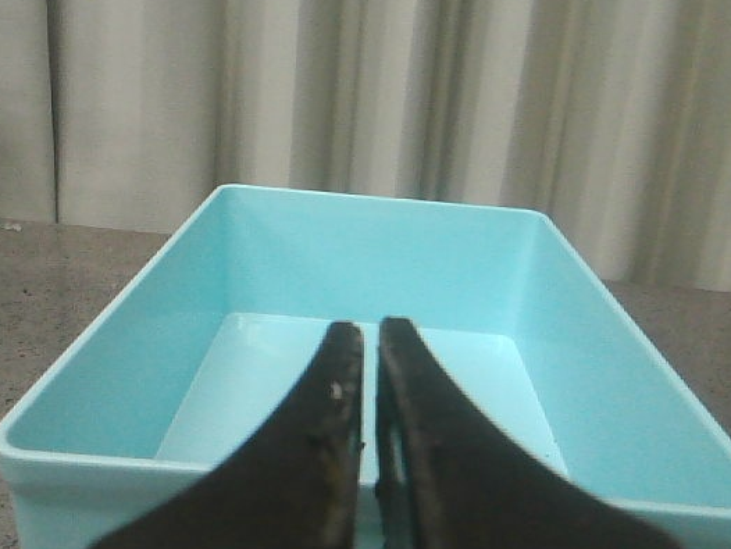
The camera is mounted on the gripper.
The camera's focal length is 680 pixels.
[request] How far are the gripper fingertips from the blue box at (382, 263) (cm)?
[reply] Roughly 38.8 centimetres.
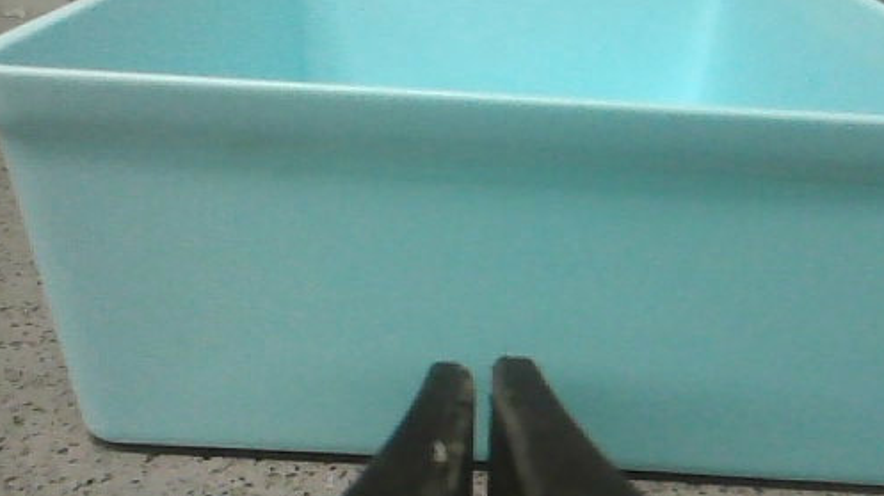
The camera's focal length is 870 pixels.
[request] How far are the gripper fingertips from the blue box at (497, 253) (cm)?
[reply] Roughly 8.2 centimetres.
